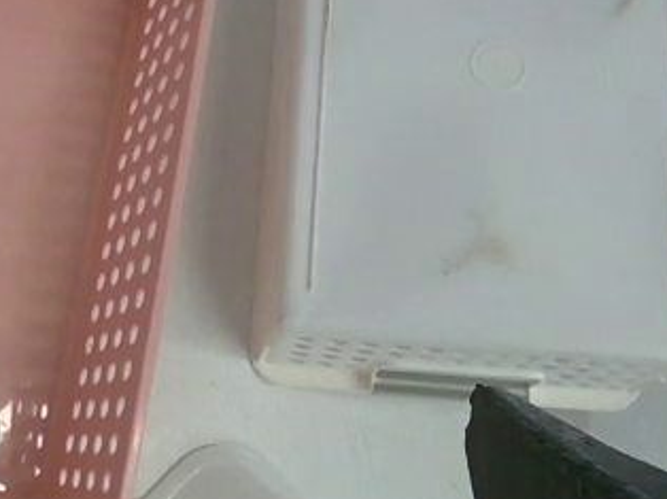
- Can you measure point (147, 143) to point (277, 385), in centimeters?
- 14.9 cm or so.
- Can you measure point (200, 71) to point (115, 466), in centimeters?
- 16.7 cm or so.
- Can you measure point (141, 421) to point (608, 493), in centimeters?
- 22.8 cm or so.
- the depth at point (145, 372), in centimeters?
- 30.0 cm.
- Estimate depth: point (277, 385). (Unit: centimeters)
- Point (277, 385) sits about 44.1 cm away.
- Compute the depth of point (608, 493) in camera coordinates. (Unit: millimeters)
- I'd say 97 mm.
